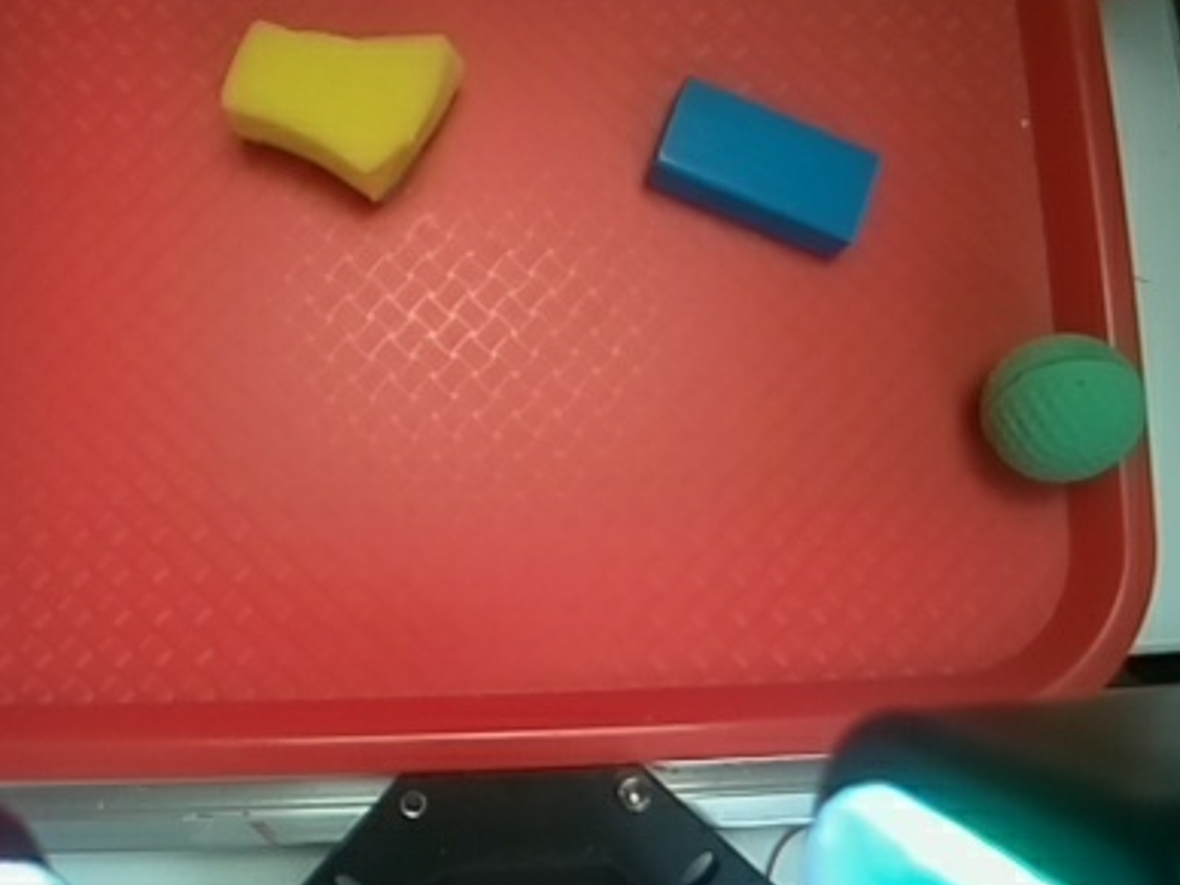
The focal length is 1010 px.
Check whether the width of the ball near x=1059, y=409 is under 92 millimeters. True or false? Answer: true
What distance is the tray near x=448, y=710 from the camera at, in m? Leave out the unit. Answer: 0.281
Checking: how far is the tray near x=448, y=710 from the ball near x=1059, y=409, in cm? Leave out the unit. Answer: 18.4
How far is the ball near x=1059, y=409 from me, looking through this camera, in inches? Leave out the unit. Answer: 10.3
